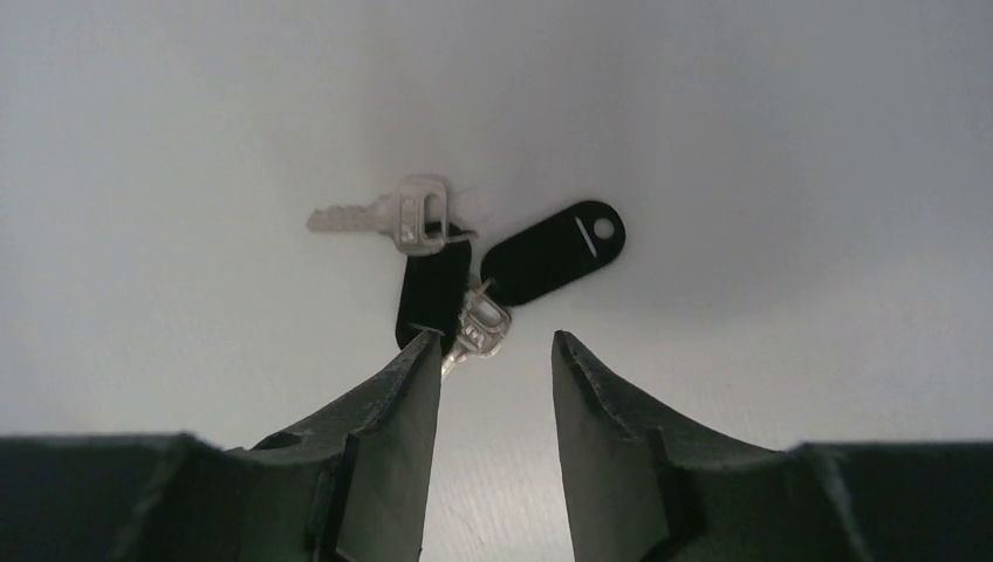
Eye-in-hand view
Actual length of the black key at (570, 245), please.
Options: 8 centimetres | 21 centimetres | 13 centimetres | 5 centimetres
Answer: 5 centimetres
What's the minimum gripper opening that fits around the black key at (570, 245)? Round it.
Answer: 2 centimetres
